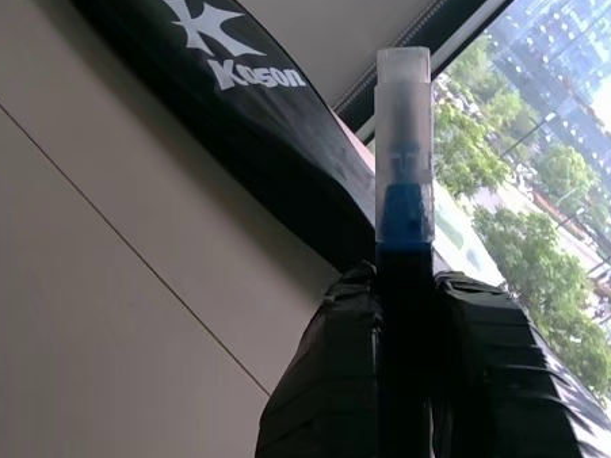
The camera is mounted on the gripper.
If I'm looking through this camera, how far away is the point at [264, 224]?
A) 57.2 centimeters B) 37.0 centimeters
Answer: B
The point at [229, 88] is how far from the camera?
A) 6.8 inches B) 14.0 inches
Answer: B
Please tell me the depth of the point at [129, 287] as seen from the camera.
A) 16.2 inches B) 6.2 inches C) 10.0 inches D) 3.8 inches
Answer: C
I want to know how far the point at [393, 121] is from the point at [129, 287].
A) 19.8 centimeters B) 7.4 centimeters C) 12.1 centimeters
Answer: A
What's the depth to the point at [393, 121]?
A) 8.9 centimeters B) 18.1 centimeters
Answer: A
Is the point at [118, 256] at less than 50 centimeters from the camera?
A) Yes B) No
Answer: A
